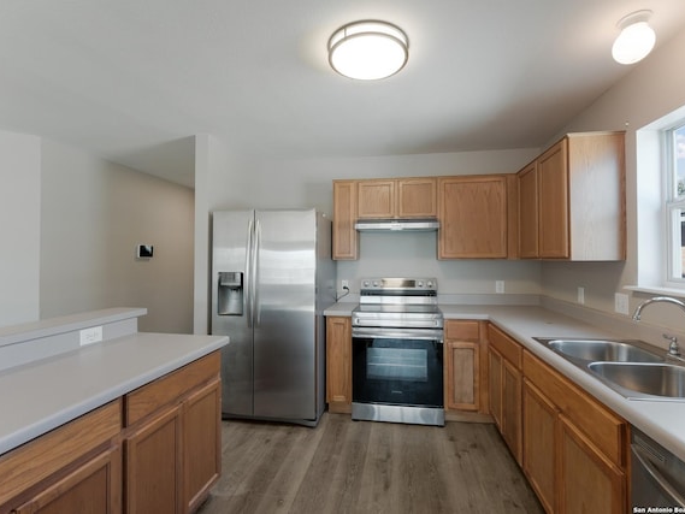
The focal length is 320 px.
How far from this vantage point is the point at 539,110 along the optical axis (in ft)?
7.62

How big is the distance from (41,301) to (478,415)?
4040 mm

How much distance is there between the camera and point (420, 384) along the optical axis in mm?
2640

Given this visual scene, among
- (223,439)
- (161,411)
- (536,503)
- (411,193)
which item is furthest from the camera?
(411,193)

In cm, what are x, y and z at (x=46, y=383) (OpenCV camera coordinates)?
(-103, 44, 115)

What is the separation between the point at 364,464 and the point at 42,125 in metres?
3.65

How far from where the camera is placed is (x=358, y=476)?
80.1 inches

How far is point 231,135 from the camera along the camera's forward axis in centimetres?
293

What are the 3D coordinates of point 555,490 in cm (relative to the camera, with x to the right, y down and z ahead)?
(98, 107, 145)

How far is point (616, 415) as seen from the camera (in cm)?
106

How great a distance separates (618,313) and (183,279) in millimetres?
4969

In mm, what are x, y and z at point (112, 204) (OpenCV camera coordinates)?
(-2600, -600, 3741)

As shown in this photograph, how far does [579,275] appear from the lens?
2.37m

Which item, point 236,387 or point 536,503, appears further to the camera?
point 236,387

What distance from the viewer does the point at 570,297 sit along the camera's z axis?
8.23ft

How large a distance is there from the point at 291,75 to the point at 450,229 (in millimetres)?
1857

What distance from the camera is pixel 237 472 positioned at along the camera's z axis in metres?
2.10

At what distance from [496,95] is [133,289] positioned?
4270 mm

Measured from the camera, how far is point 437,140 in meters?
2.93

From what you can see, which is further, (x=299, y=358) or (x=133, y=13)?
(x=299, y=358)

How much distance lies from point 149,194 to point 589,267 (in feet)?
15.8

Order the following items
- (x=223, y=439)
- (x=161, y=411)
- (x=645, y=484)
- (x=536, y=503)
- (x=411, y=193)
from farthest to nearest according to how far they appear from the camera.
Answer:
1. (x=411, y=193)
2. (x=223, y=439)
3. (x=536, y=503)
4. (x=161, y=411)
5. (x=645, y=484)

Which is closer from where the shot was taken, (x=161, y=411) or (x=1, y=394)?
(x=1, y=394)
